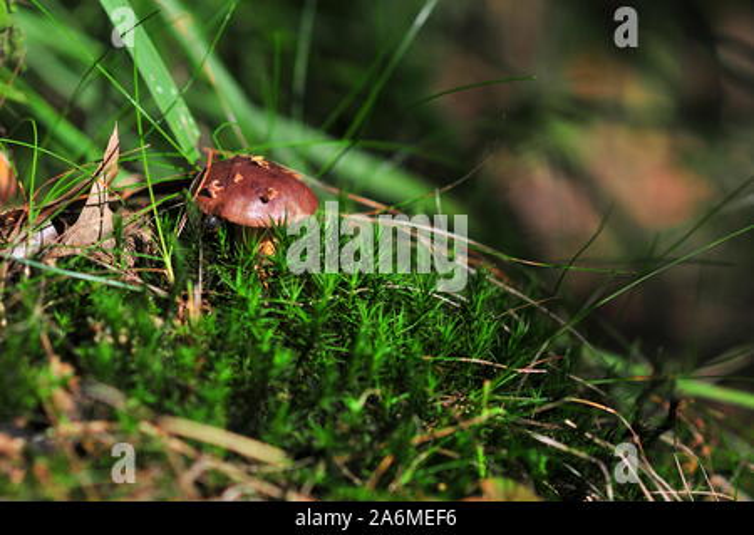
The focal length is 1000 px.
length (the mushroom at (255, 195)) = 5 cm.
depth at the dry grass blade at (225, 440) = 35 cm.
